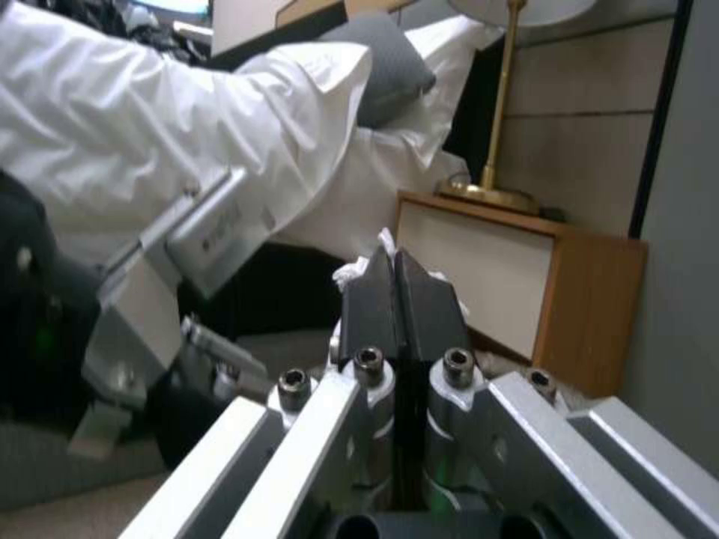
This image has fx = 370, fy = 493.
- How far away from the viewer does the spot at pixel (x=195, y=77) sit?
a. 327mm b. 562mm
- b
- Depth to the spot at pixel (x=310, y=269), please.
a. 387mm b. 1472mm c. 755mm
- c
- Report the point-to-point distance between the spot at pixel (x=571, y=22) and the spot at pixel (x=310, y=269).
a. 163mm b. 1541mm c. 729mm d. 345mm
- c
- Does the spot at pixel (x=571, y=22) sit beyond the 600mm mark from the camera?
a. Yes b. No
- a
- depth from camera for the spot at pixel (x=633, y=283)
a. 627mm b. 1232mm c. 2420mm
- a
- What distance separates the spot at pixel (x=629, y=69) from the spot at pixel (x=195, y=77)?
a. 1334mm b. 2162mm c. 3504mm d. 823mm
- d
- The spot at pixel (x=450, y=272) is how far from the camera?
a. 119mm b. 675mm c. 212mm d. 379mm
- b
